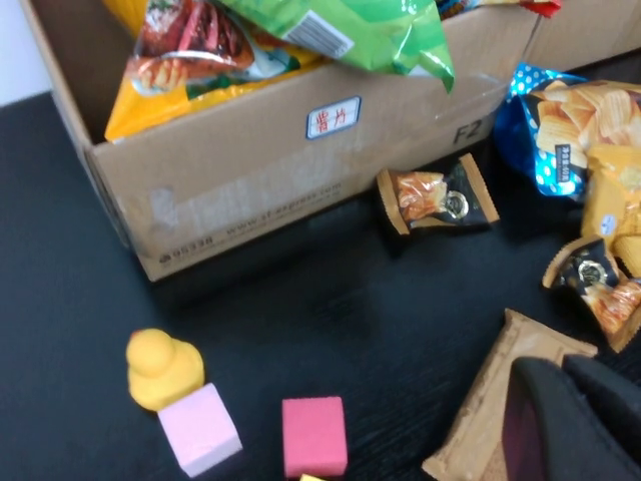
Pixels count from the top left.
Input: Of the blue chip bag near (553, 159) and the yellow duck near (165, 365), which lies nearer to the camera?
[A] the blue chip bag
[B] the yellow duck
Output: [B]
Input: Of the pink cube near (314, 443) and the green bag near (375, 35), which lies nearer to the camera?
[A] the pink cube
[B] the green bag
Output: [B]
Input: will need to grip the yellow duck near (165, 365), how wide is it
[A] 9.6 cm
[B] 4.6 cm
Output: [B]
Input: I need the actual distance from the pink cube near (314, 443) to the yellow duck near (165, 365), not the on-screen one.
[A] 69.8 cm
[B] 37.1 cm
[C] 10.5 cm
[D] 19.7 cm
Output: [C]
